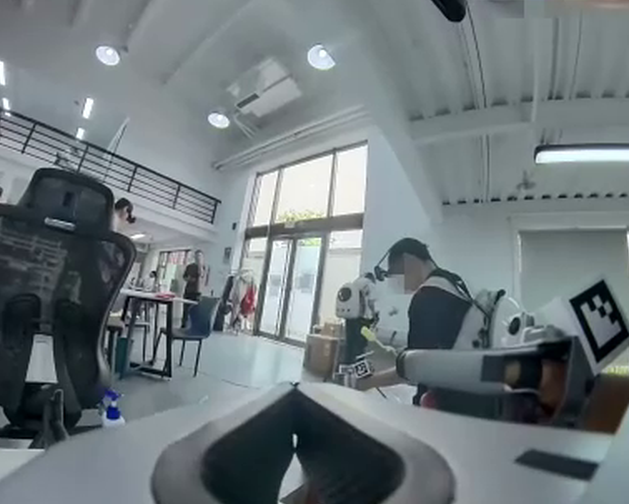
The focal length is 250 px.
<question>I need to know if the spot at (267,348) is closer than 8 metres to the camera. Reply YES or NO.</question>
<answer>YES</answer>
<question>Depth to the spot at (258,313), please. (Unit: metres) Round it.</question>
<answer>Its depth is about 5.30 metres.</answer>
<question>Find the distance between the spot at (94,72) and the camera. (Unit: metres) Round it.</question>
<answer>It's roughly 3.32 metres from the lens.</answer>
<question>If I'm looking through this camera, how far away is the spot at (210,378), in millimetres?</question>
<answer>About 2232 millimetres from the camera.</answer>
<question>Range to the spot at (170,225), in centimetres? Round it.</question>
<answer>The camera is 544 centimetres from the spot at (170,225).</answer>
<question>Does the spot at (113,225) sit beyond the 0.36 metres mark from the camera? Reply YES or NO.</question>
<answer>YES</answer>
